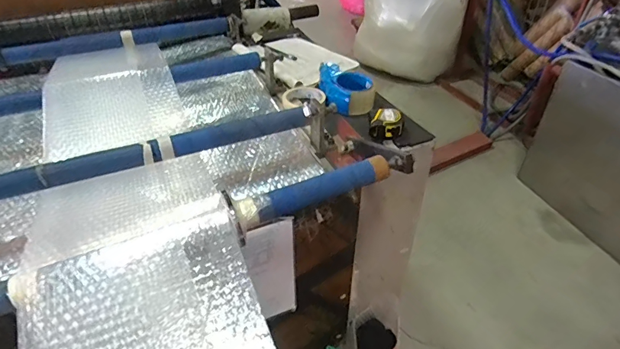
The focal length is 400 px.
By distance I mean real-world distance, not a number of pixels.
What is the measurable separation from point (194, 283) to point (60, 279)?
0.14m

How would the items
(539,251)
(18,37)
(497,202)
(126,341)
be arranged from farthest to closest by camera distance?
(497,202)
(539,251)
(18,37)
(126,341)

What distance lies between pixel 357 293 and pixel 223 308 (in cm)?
60.5

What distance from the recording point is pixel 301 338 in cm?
99.8

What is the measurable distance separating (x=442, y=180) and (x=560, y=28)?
1201 mm

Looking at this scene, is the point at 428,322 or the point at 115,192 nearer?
the point at 115,192

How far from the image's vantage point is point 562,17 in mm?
2126

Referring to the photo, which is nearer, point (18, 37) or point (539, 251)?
point (18, 37)

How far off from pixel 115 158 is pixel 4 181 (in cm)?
14.5

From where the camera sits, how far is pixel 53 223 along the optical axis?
552mm

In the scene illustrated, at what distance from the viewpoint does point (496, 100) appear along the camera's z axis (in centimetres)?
257.1

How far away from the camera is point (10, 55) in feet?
2.97

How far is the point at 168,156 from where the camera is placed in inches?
24.68

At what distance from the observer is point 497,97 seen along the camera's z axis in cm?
257.6

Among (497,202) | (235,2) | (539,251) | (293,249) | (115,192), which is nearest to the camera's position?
(115,192)

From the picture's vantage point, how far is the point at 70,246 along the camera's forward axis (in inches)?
22.15

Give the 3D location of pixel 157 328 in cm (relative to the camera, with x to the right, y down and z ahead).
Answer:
(-15.7, 15.8, 41.4)

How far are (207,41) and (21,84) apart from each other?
1.571 feet

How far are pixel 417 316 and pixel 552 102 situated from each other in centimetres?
94.2

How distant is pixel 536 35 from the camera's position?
7.641 ft

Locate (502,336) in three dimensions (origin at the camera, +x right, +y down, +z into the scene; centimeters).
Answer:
(61.3, 51.7, 128.2)

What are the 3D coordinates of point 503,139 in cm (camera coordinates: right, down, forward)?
(101.5, -18.5, 211.6)
